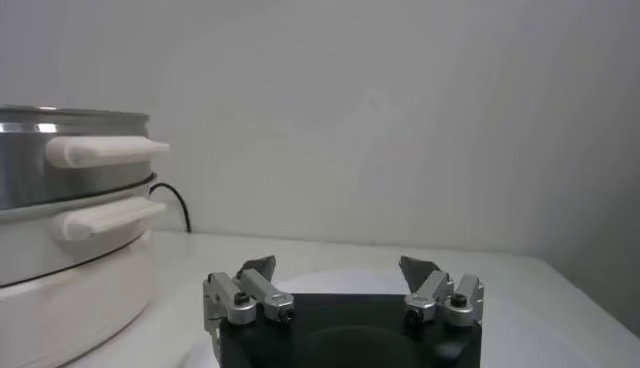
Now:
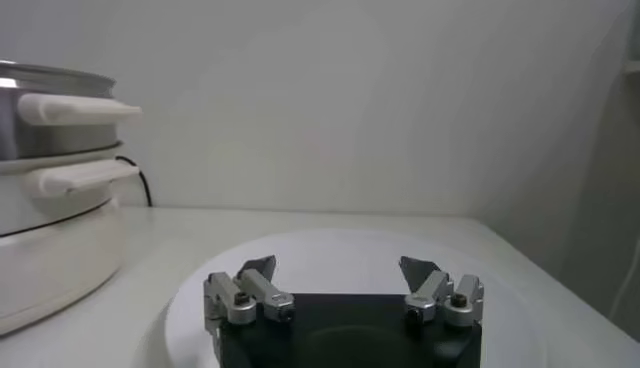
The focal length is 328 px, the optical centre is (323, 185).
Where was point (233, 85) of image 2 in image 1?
[271, 111]
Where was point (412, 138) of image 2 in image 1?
[463, 166]
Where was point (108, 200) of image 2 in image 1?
[138, 236]
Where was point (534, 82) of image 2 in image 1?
[613, 102]
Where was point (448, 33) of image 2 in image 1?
[505, 51]
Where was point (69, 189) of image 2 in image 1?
[92, 233]
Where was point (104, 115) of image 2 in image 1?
[130, 155]
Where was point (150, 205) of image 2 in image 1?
[188, 230]
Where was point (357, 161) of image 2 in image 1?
[400, 190]
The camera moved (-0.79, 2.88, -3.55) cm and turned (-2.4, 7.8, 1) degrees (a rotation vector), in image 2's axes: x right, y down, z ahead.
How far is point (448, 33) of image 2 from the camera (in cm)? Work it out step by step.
Match in image 1: (505, 51)
Lens distortion: small
Corrected for the turn = (505, 51) rotated by (2.4, -7.8, -1) degrees = (451, 41)
Disparity in y = 41 - 33 = 8 px, too small to triangulate
Estimated depth ≈ 55.8 cm
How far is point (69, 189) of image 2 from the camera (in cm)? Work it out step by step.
Match in image 1: (92, 233)
Lens distortion: small
Corrected for the turn = (92, 233) rotated by (2.4, -7.8, -1) degrees = (20, 229)
Disparity in x = 20 - 69 = -49 px
Pixels from centre = 20 - 323 = -303 px
Depth = (focal length * move right - pixels from centre * move ahead) / disparity = (328 * (-0.79) - (-303) * (-3.55)) / (-49) = (-259.12 - 1075.65) / (-49) = -1334.77 / (-49) = 27.2 cm
